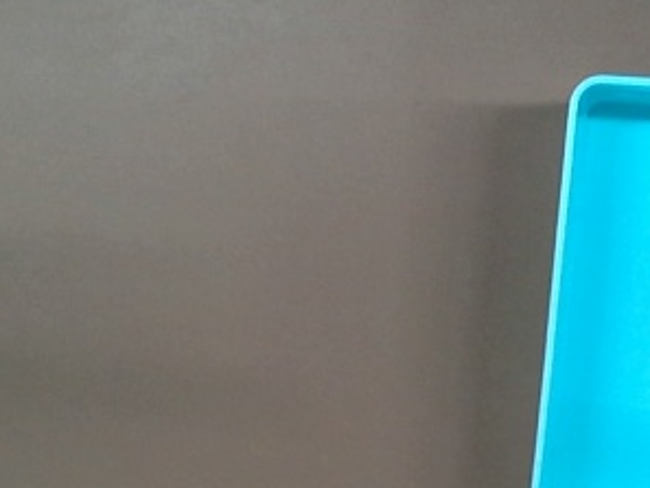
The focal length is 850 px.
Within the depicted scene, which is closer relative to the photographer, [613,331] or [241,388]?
[613,331]

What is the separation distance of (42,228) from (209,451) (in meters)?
0.19

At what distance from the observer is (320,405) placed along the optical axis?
58.2 centimetres

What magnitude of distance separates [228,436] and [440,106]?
0.27 metres

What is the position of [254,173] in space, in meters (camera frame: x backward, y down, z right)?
(-0.569, -0.045, -0.044)

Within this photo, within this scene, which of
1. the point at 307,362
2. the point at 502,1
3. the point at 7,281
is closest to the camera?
the point at 502,1

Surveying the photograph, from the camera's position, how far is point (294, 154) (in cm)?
56.0

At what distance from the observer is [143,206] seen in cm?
59.5

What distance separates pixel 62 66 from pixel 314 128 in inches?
6.90

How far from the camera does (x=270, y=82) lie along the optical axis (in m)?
0.56

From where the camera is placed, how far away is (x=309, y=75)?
1.801 feet

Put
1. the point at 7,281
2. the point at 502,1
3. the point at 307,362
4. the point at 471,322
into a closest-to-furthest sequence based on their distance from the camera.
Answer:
the point at 502,1, the point at 471,322, the point at 307,362, the point at 7,281

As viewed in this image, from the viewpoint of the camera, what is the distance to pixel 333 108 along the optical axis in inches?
21.57

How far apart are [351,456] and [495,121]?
24.6 centimetres

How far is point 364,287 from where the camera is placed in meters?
0.56

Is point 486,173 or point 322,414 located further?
point 322,414

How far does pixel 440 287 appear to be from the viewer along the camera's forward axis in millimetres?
545

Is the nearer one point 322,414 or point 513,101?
point 513,101

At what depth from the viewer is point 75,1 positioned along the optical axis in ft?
1.92

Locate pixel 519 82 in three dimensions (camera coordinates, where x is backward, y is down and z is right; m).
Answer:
(-0.512, -0.098, 0.119)

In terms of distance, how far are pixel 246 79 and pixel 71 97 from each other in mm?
123

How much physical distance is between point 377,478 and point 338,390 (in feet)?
0.22

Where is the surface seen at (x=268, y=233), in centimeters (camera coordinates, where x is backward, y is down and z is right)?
(-57.3, -0.6, -3.6)
